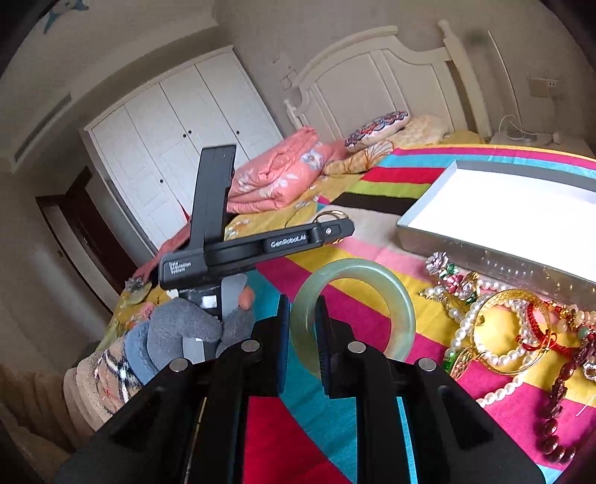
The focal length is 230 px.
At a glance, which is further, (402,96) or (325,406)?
(402,96)

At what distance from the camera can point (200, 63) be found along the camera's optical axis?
1.600m

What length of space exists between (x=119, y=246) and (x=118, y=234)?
18.7 cm

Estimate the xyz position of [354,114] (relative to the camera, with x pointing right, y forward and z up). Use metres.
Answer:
(0.353, 1.297, 0.867)

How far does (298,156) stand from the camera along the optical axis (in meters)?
1.147

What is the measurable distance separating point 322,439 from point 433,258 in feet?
0.538

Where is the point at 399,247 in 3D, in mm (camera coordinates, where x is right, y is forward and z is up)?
(107, 232, -1)

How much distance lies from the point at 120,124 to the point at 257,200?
172.5 cm

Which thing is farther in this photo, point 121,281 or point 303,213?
point 121,281

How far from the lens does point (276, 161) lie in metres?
1.083

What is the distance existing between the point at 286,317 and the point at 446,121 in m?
1.228

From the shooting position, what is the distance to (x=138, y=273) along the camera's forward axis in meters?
1.301

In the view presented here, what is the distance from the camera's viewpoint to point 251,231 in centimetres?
106.3

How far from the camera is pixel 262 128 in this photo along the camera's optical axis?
6.952 feet

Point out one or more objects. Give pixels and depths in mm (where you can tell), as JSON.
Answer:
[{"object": "pale green jade bangle", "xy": [354, 312]}, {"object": "white wardrobe", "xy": [178, 141], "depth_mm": 1778}]

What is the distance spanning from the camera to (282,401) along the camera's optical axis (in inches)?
6.00

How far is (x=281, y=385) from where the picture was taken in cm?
6.6

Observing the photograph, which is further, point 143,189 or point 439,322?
point 143,189
